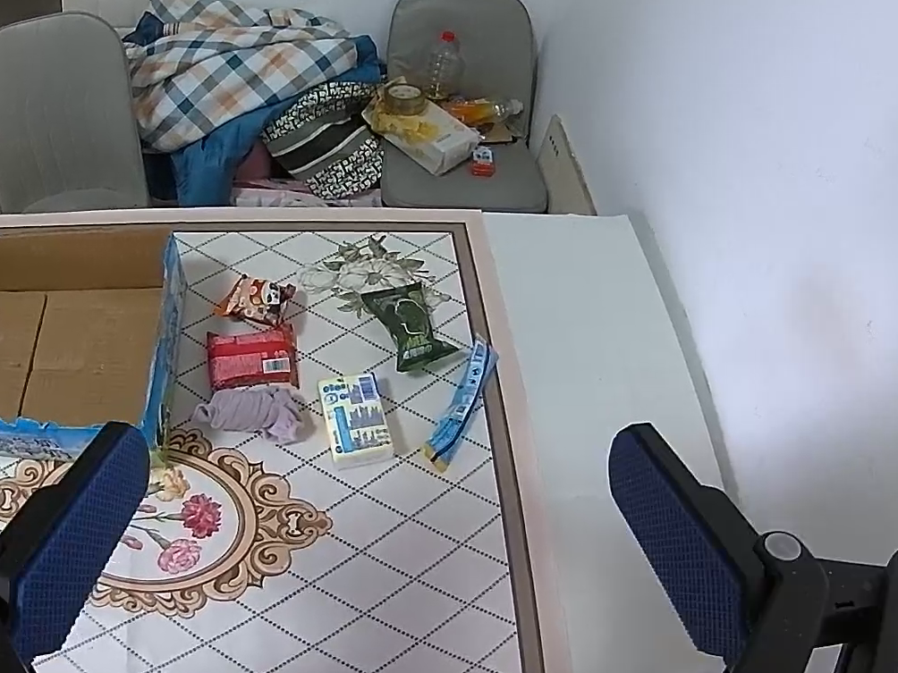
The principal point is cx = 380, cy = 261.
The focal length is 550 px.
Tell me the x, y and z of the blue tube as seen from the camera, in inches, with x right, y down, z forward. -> (3.8, 5.9, 23.9)
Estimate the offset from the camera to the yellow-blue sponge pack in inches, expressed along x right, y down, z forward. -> (-0.9, 6.3, 21.9)
